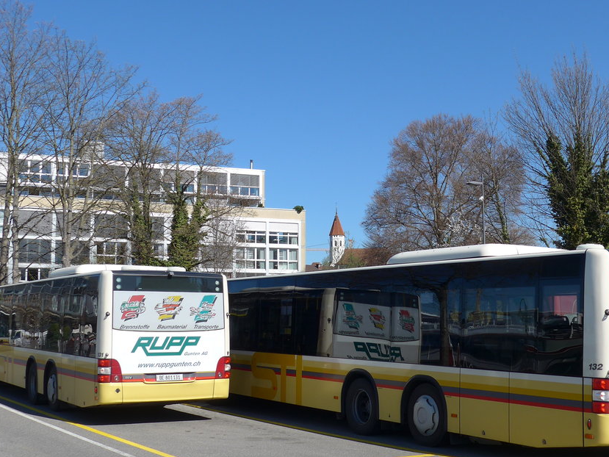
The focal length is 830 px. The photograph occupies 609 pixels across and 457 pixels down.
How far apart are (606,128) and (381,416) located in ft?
80.1

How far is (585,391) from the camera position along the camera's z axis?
9.56 meters

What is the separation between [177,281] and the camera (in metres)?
15.4

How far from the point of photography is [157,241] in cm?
5119

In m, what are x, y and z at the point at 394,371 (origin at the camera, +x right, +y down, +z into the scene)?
(1.39, 2.19, 12.61)

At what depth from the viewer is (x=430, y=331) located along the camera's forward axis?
12035 millimetres

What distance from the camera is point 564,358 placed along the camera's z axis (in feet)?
32.5

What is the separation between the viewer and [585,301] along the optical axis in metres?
9.71

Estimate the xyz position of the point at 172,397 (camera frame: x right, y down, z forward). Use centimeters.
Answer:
(-235, 301, 1476)

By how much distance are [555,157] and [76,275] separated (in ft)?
75.7

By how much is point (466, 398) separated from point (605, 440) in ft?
7.41

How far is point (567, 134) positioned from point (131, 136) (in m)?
23.7

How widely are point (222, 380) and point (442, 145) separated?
134 ft

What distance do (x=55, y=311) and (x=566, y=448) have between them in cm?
1044

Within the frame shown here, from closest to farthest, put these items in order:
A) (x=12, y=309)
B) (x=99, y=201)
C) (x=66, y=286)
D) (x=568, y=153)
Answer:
(x=66, y=286) → (x=12, y=309) → (x=568, y=153) → (x=99, y=201)

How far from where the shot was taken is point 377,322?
43.3ft

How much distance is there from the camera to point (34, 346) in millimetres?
18724

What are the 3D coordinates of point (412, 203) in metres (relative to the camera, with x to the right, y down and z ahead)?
(7.03, -1.65, 53.67)

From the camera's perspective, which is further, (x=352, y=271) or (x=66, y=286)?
(x=66, y=286)

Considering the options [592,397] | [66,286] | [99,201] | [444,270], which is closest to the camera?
[592,397]

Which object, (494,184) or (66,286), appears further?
(494,184)

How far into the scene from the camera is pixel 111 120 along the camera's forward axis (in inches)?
1695
